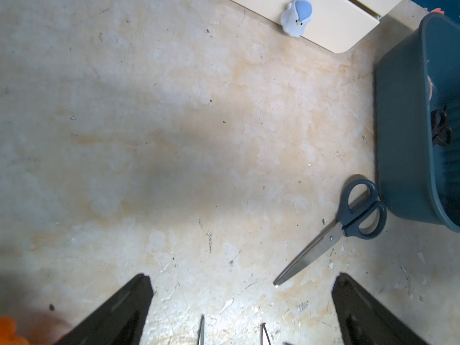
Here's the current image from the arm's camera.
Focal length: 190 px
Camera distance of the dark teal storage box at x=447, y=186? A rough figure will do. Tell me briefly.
The dark teal storage box sits about 11 in away.
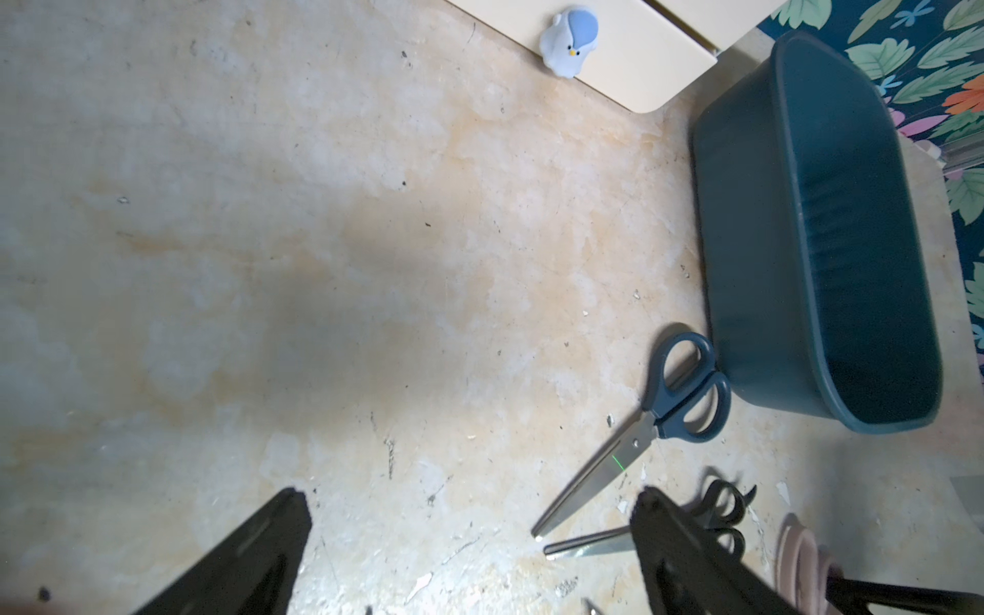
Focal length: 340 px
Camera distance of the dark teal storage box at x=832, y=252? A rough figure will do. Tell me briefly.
The dark teal storage box sits about 11 in away.
